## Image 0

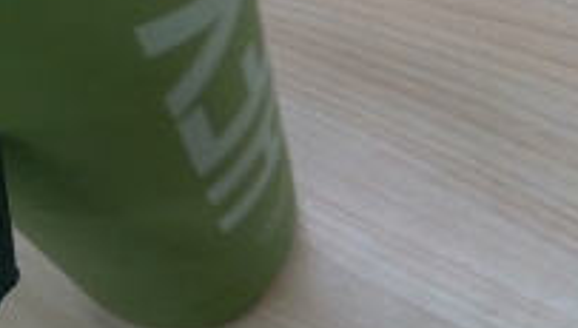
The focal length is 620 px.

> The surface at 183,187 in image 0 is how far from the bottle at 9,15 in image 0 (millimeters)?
54 millimeters
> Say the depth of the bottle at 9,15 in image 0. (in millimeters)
83 millimeters
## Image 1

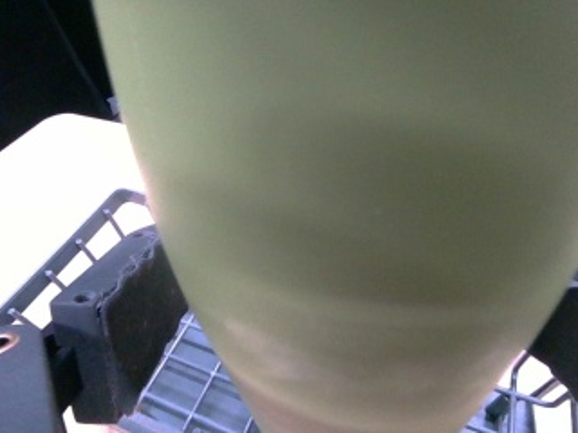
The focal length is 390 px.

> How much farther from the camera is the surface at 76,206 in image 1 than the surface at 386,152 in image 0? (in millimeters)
152 millimeters
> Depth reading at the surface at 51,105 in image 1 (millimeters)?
1083 millimeters
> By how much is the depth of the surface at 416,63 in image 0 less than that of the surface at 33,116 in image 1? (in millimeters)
826 millimeters
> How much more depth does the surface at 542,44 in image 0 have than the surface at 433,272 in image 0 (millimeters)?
37 millimeters
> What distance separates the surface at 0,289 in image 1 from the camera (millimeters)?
305 millimeters
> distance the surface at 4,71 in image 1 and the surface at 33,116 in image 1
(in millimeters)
123 millimeters
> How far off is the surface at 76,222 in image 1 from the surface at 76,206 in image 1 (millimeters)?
20 millimeters
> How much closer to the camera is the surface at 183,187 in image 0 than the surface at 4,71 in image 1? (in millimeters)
834 millimeters
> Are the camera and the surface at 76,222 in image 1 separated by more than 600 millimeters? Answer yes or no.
no
